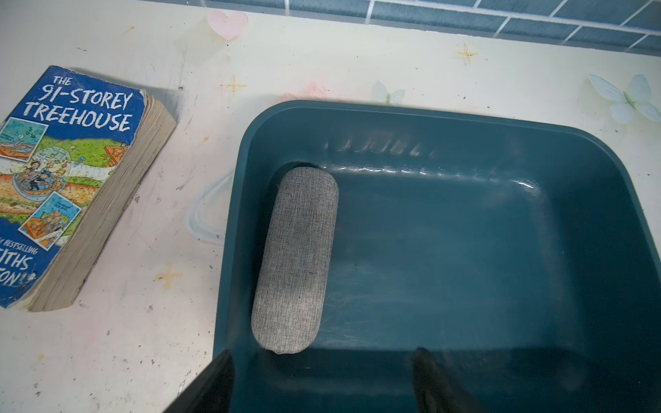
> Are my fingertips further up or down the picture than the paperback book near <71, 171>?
down
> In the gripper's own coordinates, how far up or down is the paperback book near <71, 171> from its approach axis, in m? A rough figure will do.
0.03 m up
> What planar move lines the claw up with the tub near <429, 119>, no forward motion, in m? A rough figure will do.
0.10 m to the right; 0.07 m up
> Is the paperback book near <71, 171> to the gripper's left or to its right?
left
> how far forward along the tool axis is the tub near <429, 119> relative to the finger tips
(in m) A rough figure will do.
0.16 m
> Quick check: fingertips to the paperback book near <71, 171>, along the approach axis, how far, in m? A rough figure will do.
0.14 m
